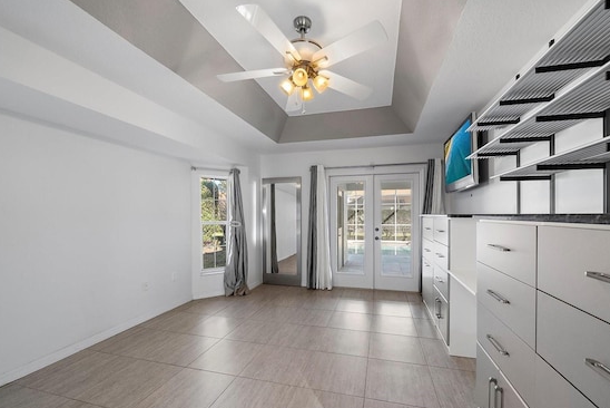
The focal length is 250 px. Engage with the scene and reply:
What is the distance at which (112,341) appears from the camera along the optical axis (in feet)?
9.12

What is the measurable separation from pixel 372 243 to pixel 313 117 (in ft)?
7.61

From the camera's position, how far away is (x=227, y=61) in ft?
8.00

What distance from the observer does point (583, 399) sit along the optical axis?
0.67 meters

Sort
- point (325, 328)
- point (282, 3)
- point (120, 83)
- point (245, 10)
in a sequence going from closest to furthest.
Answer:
1. point (245, 10)
2. point (282, 3)
3. point (120, 83)
4. point (325, 328)

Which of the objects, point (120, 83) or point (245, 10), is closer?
point (245, 10)

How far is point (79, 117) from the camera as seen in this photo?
235 centimetres

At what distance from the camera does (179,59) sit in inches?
84.4

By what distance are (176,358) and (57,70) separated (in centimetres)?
249

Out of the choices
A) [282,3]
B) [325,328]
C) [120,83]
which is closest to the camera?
[282,3]

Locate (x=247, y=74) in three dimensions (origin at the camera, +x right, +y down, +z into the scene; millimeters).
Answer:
(-415, -968, 1976)

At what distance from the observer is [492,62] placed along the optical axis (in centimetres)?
179

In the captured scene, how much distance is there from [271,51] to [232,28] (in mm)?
366

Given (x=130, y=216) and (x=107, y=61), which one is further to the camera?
(x=130, y=216)

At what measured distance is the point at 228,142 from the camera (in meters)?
3.92

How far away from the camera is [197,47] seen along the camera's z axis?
2170mm

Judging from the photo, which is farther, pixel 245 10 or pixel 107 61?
pixel 107 61

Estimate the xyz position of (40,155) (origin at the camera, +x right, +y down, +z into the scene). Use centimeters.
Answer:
(-237, -42, 248)

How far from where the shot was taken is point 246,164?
14.4 ft

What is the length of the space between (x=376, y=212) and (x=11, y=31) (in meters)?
4.17

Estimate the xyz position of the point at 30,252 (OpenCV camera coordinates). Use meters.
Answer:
(-2.40, 0.44, 2.39)

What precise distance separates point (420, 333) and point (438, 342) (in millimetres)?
223

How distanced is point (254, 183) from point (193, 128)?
5.61 feet
